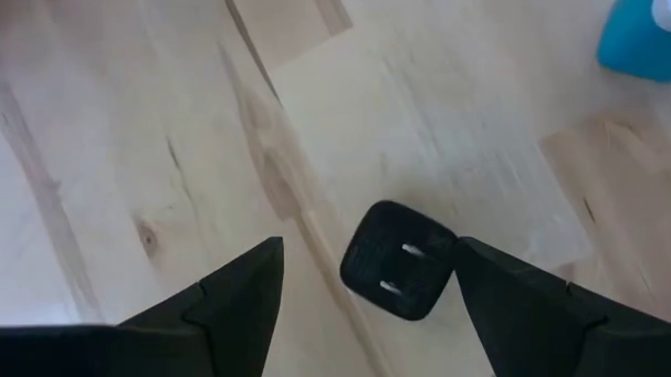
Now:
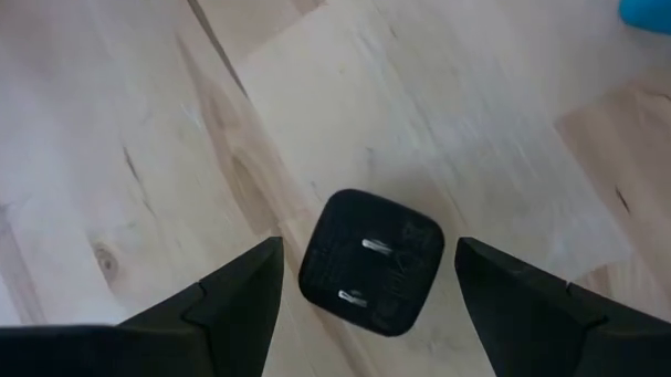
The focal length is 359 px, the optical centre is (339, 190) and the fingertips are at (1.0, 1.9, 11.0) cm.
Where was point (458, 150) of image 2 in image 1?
[457, 159]
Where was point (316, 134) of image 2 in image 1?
[339, 138]
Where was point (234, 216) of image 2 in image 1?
[263, 204]
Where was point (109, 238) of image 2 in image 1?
[151, 217]
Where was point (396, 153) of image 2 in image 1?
[404, 158]
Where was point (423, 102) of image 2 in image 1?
[431, 117]
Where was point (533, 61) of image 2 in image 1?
[523, 89]
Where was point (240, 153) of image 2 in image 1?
[271, 150]
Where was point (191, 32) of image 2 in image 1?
[231, 41]
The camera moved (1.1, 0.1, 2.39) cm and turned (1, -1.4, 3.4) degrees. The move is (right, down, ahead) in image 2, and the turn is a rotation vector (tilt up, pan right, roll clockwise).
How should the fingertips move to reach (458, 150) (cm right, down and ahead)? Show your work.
In image 1: (457, 159)
Lens distortion: small
Without the rotation = (457, 159) rotated by (-1, 1.4, -3.4) degrees = (465, 158)
Parallax in y = 158 - 150 = 8 px, too small to triangulate
Depth: about 13.1 cm
Right of the camera = (x - centre x) * depth / focal length = (458 - 339) * 13.1 / 359 = 4.3 cm
Down from the camera = (y - centre y) * depth / focal length = (150 - 190) * 13.1 / 359 = -1.5 cm
From the fingertips = (right, down, depth) - fingertips = (4.3, -1.5, 13.1) - (1.0, 1.9, 11.0) = (3.3, -3.4, 2.1) cm
If I closed now, would that point be between the fingertips? no
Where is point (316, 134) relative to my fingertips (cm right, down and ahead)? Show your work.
In image 1: (339, 138)
Lens distortion: small
Without the rotation = (339, 138) rotated by (-1, 1.4, -3.4) degrees = (345, 144)
Parallax in x = 345 - 316 = 29 px
Pixels from centre = 345 - 339 = 6 px
Depth = (focal length * move right - pixels from centre * move ahead) / parallax = (359 * 1.1 - 6 * 2.39) / 29 = (394.9 - 14.34) / 29 = 380.56 / 29 = 13.1 cm
Right of the camera = (x - centre x) * depth / focal length = (316 - 339) * 13.1 / 359 = -0.8 cm
Down from the camera = (y - centre y) * depth / focal length = (134 - 190) * 13.1 / 359 = -2.0 cm
From the fingertips = (right, down, depth) - fingertips = (-0.8, -2.0, 13.1) - (1.0, 1.9, 11.0) = (-1.8, -3.9, 2.1) cm
If I closed now, would that point be between the fingertips? no
